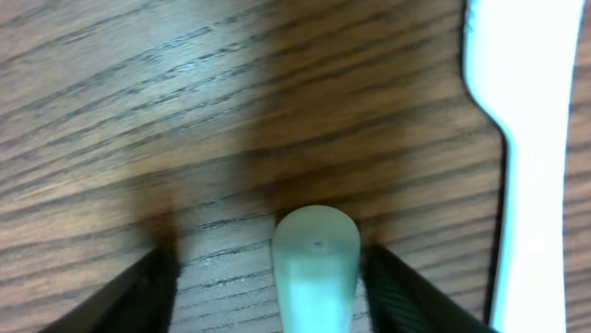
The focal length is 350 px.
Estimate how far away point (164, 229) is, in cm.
9.3
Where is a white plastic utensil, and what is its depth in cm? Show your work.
Pixel: (317, 232)
Edge pixels: (273, 269), (358, 269)
Span in pixels = 358 − 273 = 85 px
Actual span ≈ 2.1 cm
Depth = focal length × actual span ÷ span in pixels = 350 × 2.1 ÷ 85 = 8.6 cm
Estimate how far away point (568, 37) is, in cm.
7.5
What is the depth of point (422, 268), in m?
0.10
